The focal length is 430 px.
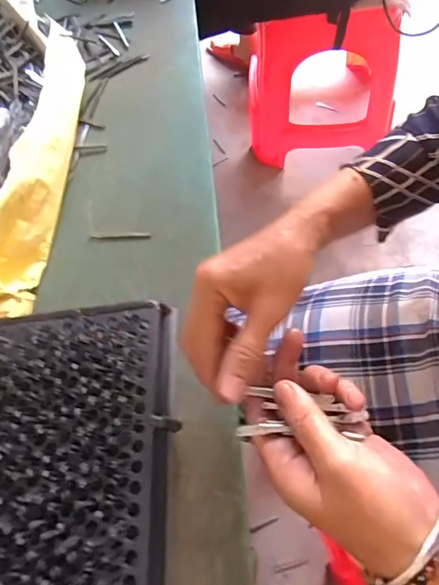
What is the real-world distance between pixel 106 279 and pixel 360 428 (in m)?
0.28

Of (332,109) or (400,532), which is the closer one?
(400,532)

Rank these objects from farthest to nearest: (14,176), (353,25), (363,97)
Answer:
(363,97), (353,25), (14,176)

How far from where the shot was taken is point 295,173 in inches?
46.87

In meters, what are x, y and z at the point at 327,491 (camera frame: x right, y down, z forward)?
(0.060, 0.099, 0.260)

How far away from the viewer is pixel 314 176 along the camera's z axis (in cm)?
118.7

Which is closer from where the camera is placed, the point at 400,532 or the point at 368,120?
the point at 400,532

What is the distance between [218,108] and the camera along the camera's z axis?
125.1 cm

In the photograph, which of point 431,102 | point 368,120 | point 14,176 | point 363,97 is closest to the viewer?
point 431,102

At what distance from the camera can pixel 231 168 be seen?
1220 mm

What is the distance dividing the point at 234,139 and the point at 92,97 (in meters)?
0.74

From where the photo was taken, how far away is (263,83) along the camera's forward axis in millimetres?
926

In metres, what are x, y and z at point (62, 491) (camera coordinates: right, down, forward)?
(-0.095, 0.115, 0.330)

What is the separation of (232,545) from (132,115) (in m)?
0.45

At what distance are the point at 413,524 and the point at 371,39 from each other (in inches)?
35.03

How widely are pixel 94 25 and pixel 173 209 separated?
37.0 cm

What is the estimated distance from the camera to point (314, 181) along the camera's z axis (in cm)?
120.3

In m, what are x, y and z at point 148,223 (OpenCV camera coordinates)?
(-0.074, -0.082, 0.470)

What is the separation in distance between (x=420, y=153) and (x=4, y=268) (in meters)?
0.40

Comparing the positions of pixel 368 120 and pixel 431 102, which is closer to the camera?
pixel 431 102

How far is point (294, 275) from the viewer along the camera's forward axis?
282 mm

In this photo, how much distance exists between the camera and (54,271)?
46.9 cm

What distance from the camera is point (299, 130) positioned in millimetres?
1046
